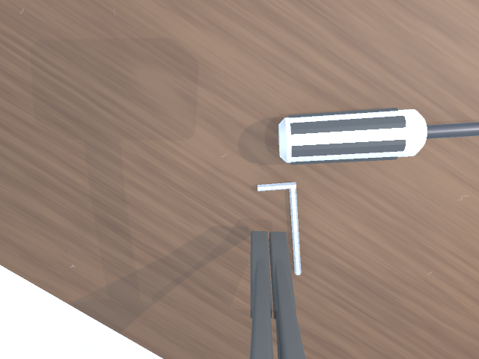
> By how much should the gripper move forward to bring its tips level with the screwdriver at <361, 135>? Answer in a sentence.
Along the gripper's pointing direction, the screwdriver at <361, 135> lies ahead of the fingertips by 1.3 cm.
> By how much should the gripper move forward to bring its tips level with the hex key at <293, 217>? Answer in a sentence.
Along the gripper's pointing direction, the hex key at <293, 217> lies ahead of the fingertips by 1.5 cm.
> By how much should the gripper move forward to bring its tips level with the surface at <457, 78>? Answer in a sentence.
Along the gripper's pointing direction, the surface at <457, 78> lies ahead of the fingertips by 3.9 cm.
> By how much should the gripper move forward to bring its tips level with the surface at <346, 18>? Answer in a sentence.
Along the gripper's pointing direction, the surface at <346, 18> lies ahead of the fingertips by 5.2 cm.
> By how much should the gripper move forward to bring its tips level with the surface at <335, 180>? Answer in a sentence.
Along the gripper's pointing direction, the surface at <335, 180> lies ahead of the fingertips by 2.4 cm.
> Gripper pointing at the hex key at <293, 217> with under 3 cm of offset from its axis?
yes
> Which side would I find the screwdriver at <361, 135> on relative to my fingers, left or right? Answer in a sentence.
Relative to my fingers, the screwdriver at <361, 135> is on my right.
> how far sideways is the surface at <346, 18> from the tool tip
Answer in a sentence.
The lateral shift required before the jaws line up with the surface at <346, 18> is 3.3 cm to the right.
